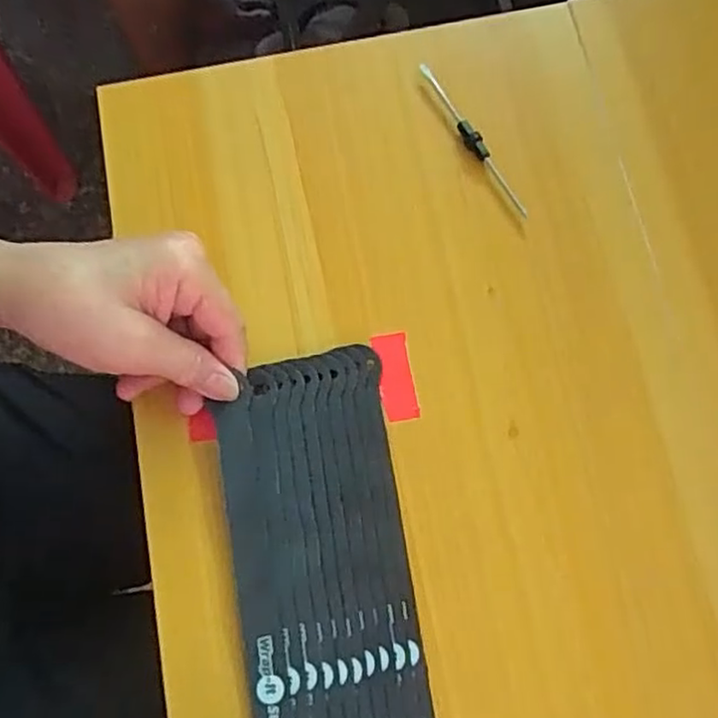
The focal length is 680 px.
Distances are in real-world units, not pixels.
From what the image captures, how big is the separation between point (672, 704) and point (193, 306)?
0.298m

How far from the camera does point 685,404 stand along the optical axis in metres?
0.361

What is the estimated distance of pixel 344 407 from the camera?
1.170ft

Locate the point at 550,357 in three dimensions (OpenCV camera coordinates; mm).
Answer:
(106, 0, 370)

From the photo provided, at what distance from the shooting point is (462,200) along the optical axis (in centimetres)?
39.8

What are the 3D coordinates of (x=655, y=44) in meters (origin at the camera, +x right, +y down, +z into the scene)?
(0.186, -0.197, 0.424)

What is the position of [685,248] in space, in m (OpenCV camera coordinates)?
(0.195, -0.065, 0.395)

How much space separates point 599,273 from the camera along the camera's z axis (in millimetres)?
389

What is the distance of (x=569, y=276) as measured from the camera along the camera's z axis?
0.388 metres

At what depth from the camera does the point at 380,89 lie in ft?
1.396

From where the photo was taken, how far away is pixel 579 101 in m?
0.418

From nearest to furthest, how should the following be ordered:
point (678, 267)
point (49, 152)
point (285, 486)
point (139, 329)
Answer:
1. point (139, 329)
2. point (285, 486)
3. point (678, 267)
4. point (49, 152)

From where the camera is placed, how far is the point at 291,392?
14.12 inches

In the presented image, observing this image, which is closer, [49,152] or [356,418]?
[356,418]

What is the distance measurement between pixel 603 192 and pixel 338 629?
291mm

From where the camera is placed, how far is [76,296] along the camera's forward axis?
0.988 ft

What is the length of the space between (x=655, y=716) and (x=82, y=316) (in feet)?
1.062

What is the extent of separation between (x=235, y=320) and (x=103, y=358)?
6.2 cm

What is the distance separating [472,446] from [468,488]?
0.072ft

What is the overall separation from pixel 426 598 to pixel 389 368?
4.75 inches

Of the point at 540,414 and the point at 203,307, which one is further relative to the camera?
the point at 540,414

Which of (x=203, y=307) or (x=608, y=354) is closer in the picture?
(x=203, y=307)

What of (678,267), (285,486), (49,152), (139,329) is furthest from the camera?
(49,152)
